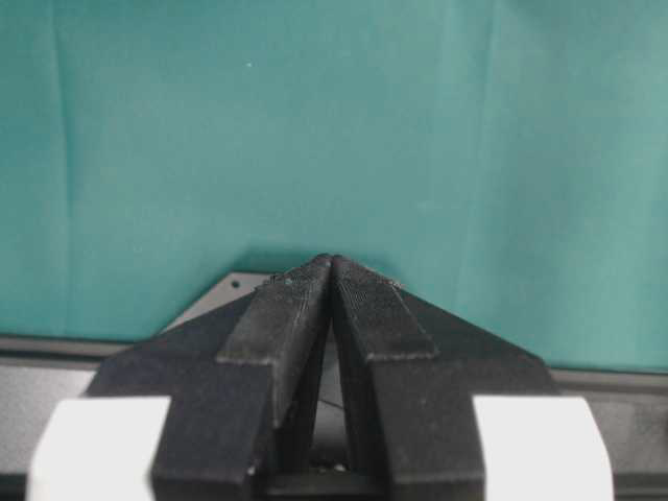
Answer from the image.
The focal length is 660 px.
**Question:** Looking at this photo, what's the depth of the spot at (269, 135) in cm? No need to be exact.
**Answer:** about 39 cm

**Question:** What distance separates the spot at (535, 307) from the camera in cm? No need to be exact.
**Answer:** about 42 cm

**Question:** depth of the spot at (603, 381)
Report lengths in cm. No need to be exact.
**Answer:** about 43 cm

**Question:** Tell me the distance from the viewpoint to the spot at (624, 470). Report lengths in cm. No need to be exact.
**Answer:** about 44 cm

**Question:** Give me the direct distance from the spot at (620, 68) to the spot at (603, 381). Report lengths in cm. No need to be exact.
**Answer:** about 20 cm

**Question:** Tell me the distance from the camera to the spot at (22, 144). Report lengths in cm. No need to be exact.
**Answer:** about 39 cm

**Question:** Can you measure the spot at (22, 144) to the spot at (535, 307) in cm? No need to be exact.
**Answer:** about 33 cm

